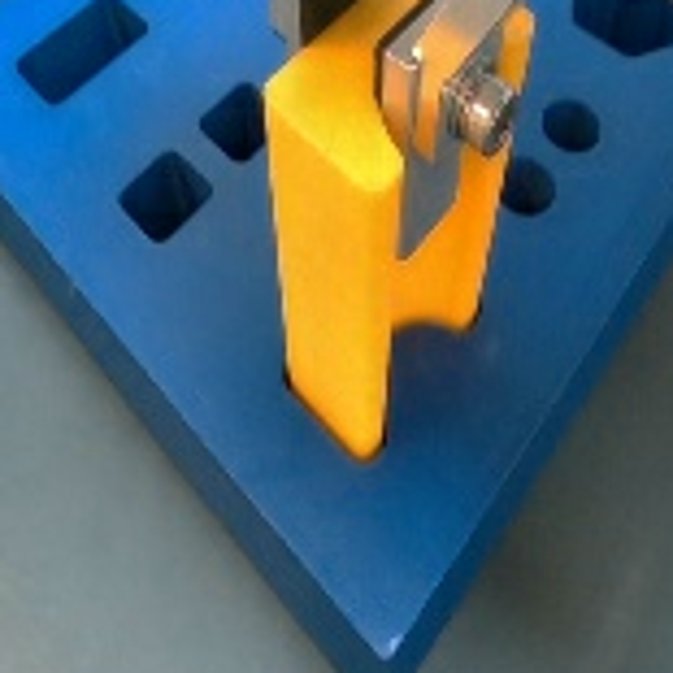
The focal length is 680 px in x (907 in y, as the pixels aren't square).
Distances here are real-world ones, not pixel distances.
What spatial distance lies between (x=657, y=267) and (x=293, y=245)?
138mm

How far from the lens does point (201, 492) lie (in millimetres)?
209

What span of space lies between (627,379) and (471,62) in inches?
6.01

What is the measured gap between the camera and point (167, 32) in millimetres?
242

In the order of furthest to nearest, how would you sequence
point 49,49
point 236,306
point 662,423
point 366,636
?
point 49,49, point 662,423, point 236,306, point 366,636

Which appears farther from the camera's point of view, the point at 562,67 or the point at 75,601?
the point at 562,67

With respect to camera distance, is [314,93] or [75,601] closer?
[314,93]

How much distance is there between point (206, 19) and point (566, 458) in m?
0.17

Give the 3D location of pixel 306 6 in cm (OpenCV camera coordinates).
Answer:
(-0.6, -4.6, 12.4)

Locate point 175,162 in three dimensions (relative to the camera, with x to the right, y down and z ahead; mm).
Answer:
(-52, -42, 218)

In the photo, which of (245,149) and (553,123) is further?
(245,149)

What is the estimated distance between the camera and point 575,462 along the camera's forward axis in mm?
219

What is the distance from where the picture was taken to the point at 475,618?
0.653ft

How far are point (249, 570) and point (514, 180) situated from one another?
0.12 m

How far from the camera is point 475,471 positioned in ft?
0.55

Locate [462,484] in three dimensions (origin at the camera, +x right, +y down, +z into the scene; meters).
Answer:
(0.030, 0.027, 0.165)

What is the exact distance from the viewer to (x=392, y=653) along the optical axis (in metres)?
0.15

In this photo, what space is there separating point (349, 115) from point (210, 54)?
0.435ft

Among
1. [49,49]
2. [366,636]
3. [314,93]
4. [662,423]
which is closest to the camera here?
[314,93]

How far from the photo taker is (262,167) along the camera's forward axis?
0.693ft

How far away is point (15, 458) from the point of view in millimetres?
226

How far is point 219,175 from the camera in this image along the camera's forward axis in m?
0.21

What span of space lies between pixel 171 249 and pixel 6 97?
83 mm
